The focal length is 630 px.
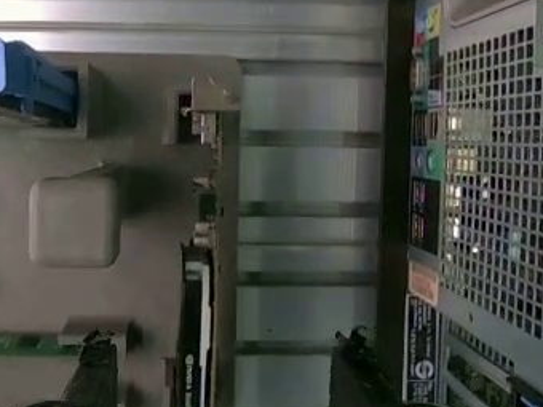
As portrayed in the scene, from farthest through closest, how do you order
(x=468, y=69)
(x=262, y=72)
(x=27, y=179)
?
(x=262, y=72) → (x=27, y=179) → (x=468, y=69)

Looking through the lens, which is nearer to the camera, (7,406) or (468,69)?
(468,69)

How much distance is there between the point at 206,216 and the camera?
10.84 inches

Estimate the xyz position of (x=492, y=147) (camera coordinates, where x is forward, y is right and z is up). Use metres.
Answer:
(0.265, 0.089, 0.023)

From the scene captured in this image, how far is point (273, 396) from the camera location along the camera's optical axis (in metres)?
0.370

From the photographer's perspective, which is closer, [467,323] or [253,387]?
[467,323]

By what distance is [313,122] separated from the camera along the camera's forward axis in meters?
0.358

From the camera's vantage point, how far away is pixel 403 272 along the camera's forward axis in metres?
0.356

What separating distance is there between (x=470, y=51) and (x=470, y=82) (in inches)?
0.52

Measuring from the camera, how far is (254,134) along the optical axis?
0.353 meters

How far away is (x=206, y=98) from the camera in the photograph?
0.223 m

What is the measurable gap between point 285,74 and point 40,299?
0.185 meters

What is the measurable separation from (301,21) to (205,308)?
0.565 ft

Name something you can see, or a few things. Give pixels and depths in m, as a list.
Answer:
- tray (7, 150): 0.326 m
- gpu (194, 353): 0.278 m

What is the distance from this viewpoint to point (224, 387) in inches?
13.96

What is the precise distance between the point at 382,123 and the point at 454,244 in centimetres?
8.2

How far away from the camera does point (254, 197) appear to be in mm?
357

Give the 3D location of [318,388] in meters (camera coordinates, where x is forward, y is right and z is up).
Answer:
(0.373, 0.026, -0.106)
